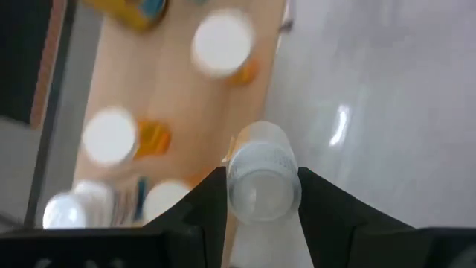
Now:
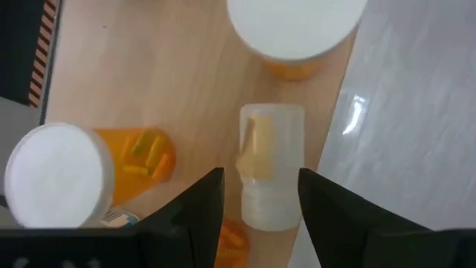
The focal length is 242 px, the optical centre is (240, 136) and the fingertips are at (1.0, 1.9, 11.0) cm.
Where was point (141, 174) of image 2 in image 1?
[148, 148]
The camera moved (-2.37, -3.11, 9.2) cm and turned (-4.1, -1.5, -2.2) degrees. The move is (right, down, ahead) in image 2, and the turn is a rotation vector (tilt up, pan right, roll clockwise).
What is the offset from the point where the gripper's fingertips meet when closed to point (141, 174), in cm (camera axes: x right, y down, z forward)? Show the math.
Match in image 1: (148, 148)
Lens distortion: small
Without the rotation = (148, 148) rotated by (4.1, 1.5, 2.2) degrees = (155, 127)
Disparity in y = 127 - 174 = -47 px
Pixels from centre = 127 - 136 = -9 px
Depth = (focal length * move down - pixels from centre * move ahead) / disparity = (242 * (-3.11) - (-9) * 9.2) / (-47) = (-752.62 - (-82.8)) / (-47) = -669.82 / (-47) = 14.3 cm
Right of the camera = (x - centre x) * depth / focal length = (141 - 240) * 14.3 / 242 = -5.9 cm
Down from the camera = (y - centre y) * depth / focal length = (174 - 136) * 14.3 / 242 = 2.2 cm
From the fingertips = (right, down, depth) - fingertips = (-5.9, 2.2, 14.3) - (1.0, 1.9, 11.0) = (-6.9, 0.3, 3.3) cm
Would the fingertips close on that exact spot? no
